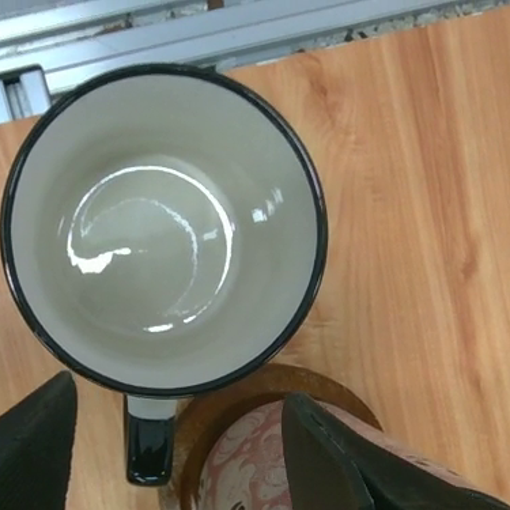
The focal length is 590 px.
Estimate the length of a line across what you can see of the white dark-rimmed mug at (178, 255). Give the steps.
True size ≈ 8.8 cm
Opposite edges: (72, 91), (252, 369)
Size in the image = √((252 - 72)² + (369 - 91)²) = 331 px
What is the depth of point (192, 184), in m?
0.174
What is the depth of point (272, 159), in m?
0.161
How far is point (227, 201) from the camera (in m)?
0.174
